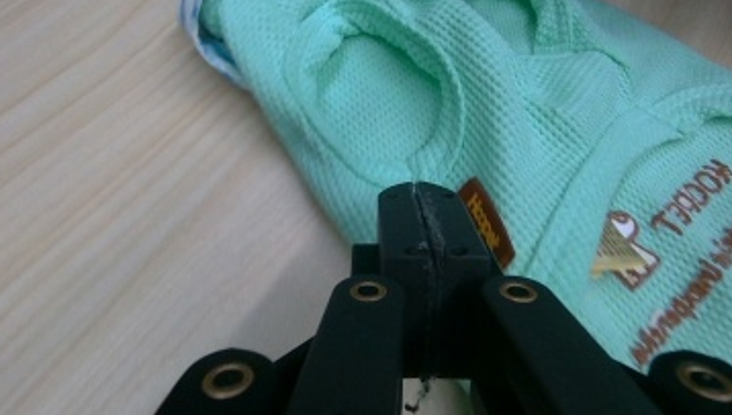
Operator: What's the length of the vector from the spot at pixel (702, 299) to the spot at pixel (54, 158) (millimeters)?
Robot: About 211 mm.
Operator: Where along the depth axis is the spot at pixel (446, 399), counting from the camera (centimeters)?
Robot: About 12 cm.
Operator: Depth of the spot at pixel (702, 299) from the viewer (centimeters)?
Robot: About 13 cm.
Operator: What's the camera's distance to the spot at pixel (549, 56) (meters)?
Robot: About 0.17 m.
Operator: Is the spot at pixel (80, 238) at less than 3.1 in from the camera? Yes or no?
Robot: No.
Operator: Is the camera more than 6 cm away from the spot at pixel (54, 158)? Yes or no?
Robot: Yes.
